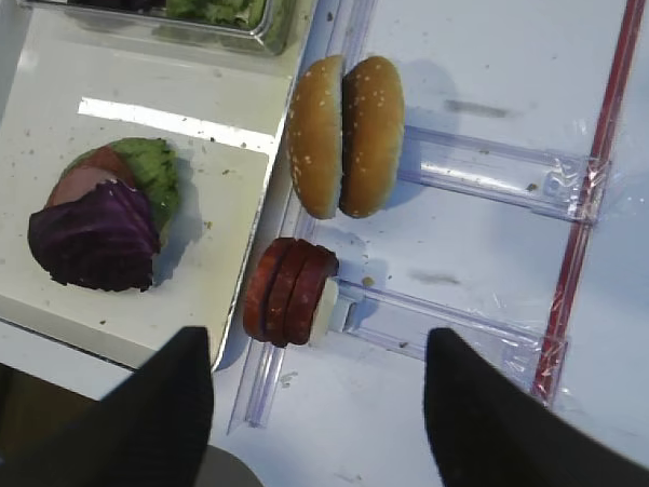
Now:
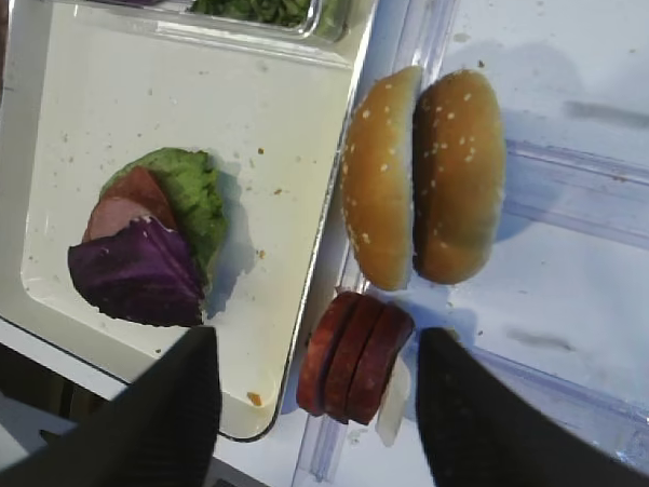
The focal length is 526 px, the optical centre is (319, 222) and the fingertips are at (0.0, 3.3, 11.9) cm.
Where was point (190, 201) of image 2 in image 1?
[149, 175]
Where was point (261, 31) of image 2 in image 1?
[218, 40]
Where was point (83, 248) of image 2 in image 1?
[46, 212]
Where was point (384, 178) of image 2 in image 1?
[322, 110]
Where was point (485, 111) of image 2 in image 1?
[390, 75]
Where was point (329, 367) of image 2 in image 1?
[273, 284]
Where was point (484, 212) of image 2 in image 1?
[391, 140]
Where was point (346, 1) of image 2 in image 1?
[286, 25]
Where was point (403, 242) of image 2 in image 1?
[335, 162]
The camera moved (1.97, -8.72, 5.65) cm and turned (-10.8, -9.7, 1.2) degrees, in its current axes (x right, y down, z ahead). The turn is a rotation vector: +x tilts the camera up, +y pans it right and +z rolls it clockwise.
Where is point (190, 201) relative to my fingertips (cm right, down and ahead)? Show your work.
Match in image 1: (149, 175)
Lens distortion: small
Without the rotation = (149, 175) rotated by (10.8, 9.7, -1.2) degrees = (237, 79)
Disparity in y = 79 - 201 = -122 px
Pixels from centre = 79 - 222 = -143 px
Depth = (focal length * move down - pixels from centre * move ahead) / disparity = (526 * (-8.72) - (-143) * 5.65) / (-122) = (-4586.72 - (-807.95)) / (-122) = -3778.77 / (-122) = 31.0 cm
Right of the camera = (x - centre x) * depth / focal length = (190 - 319) * 31.0 / 526 = -7.6 cm
Down from the camera = (y - centre y) * depth / focal length = (201 - 222) * 31.0 / 526 = -1.2 cm
From the fingertips = (right, down, depth) - fingertips = (-7.6, -1.2, 31.0) - (0.0, 3.3, 11.9) = (-7.6, -4.5, 19.1) cm
Is that point where the fingertips would close? no
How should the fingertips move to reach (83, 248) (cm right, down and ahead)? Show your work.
Match in image 1: (46, 212)
Lens distortion: small
Without the rotation = (46, 212) rotated by (10.8, 9.7, -1.2) degrees = (146, 120)
Disparity in y = 120 - 248 = -128 px
Pixels from centre = 120 - 222 = -102 px
Depth = (focal length * move down - pixels from centre * move ahead) / disparity = (526 * (-8.72) - (-102) * 5.65) / (-128) = (-4586.72 - (-576.3)) / (-128) = -4010.42 / (-128) = 31.3 cm
Right of the camera: about -13.9 cm
Down from the camera: about 1.6 cm
From the fingertips = (right, down, depth) - fingertips = (-13.9, 1.6, 31.3) - (0.0, 3.3, 11.9) = (-13.9, -1.7, 19.4) cm
Is that point where the fingertips would close? no
